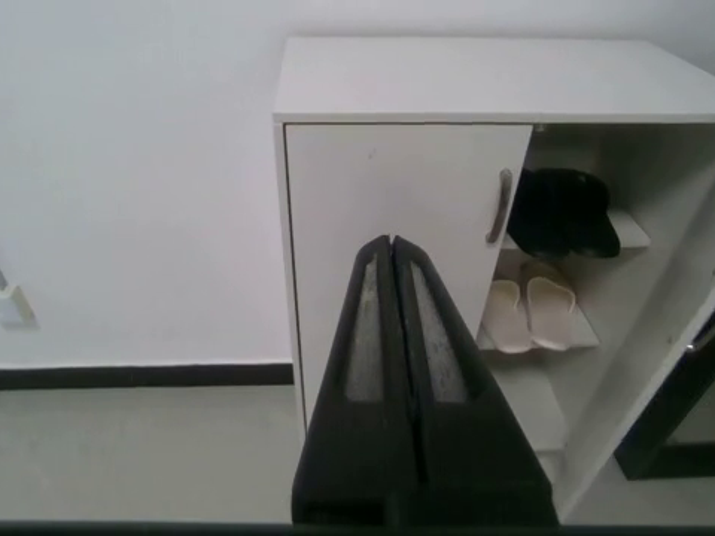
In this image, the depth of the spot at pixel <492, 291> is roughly 74.4 cm.
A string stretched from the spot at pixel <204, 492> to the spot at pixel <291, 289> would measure 53.1 cm.
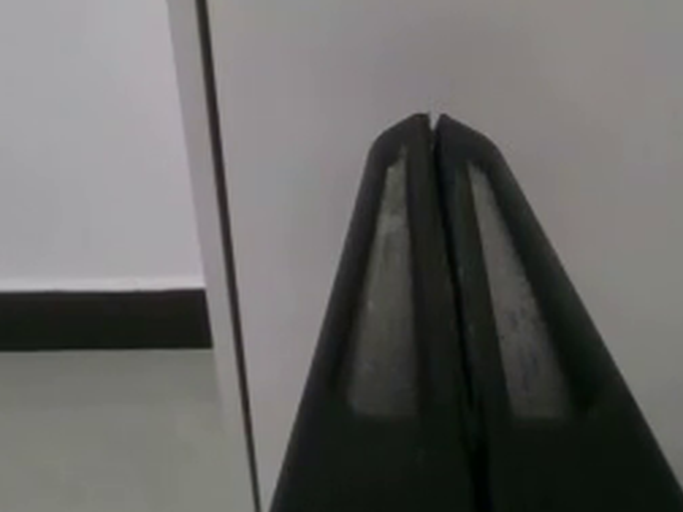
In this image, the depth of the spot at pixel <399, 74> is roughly 25.2 cm.
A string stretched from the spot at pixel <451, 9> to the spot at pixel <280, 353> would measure 15.0 cm.
